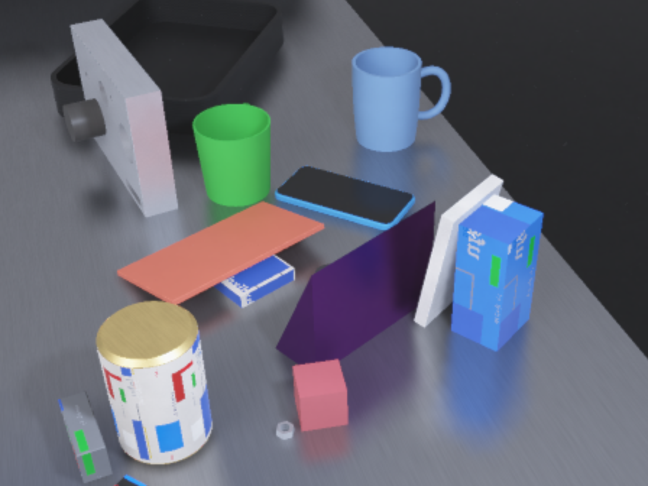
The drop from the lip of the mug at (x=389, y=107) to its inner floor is 0.092 meters.
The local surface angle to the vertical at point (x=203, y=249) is 78 deg.
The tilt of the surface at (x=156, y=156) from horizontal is 90 deg.
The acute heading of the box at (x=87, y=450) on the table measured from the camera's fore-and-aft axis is 22 deg.
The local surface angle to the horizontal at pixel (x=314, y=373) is 0 deg.
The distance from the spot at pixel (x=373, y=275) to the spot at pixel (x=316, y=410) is 0.131 meters.
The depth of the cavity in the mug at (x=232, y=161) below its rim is 0.079 meters.
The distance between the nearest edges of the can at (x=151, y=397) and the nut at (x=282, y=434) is 0.052 meters.
